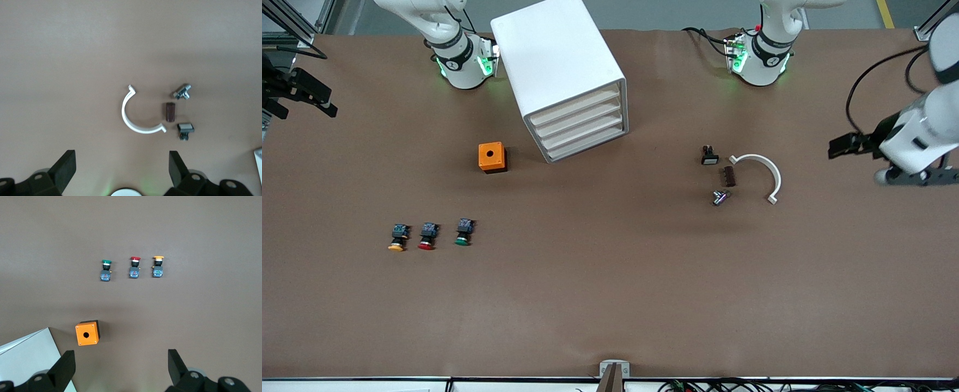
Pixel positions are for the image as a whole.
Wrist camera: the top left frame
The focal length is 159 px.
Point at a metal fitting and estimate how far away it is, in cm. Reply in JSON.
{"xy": [182, 91], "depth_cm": 49.2}
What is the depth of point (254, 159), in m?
0.604
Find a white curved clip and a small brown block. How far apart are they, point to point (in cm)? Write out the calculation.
White curved clip: pixel (131, 125), depth: about 53.7 cm
Small brown block: pixel (170, 111), depth: about 51.0 cm
Gap in the image plane: about 13.3 cm
Depth gap = 53.7 - 51.0 = 2.7 cm
Straight-line distance = sqrt(gap in the image plane^2 + depth gap^2) = sqrt(13.3^2 + 2.7^2) = 13.6 cm
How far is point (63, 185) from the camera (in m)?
0.124
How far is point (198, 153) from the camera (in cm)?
59.5
